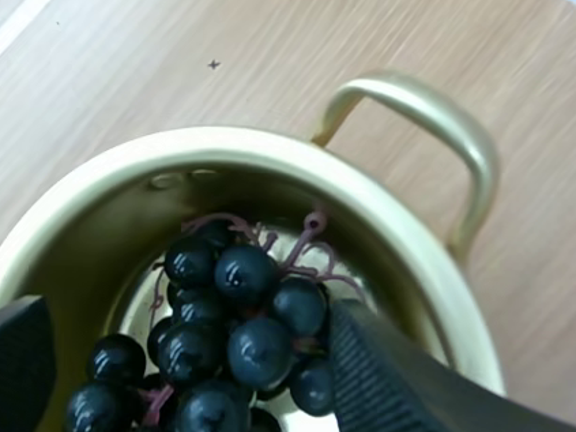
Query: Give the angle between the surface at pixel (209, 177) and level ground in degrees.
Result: 79
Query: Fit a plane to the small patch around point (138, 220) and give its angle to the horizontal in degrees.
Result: 80
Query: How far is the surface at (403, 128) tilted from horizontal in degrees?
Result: 0
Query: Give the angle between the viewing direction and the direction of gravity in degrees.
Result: 13
